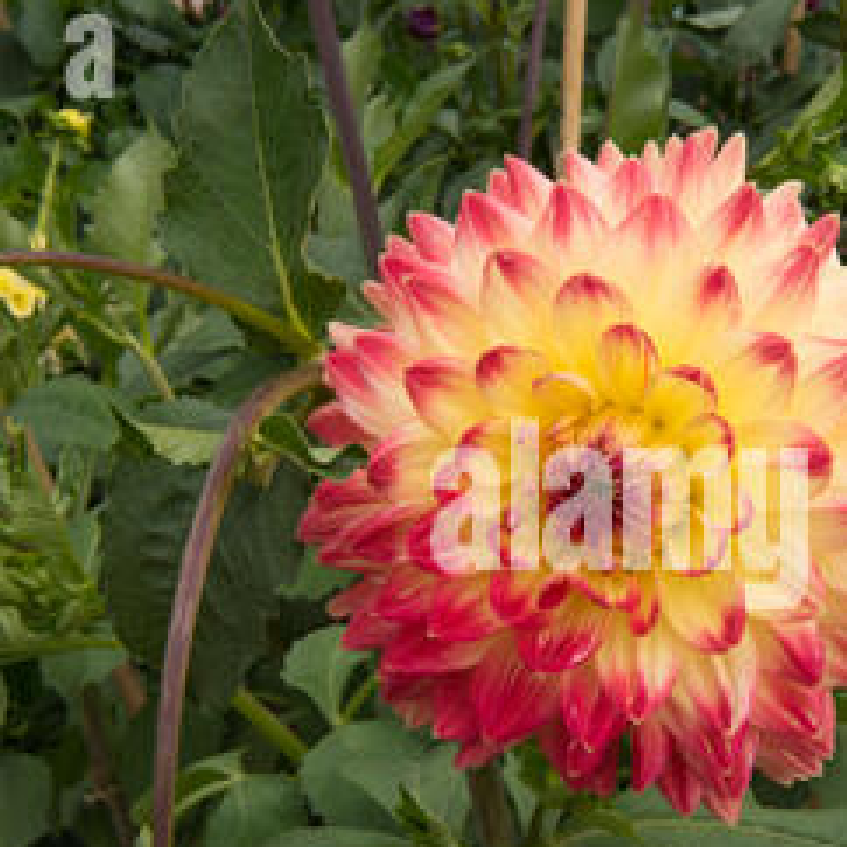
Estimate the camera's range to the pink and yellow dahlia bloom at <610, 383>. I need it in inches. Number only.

17.4

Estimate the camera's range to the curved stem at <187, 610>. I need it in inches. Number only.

17.1

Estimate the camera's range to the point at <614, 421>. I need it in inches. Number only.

17.5

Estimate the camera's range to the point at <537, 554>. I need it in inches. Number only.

17.4

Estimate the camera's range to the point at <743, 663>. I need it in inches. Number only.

17.3

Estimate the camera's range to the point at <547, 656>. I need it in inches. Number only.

17.0

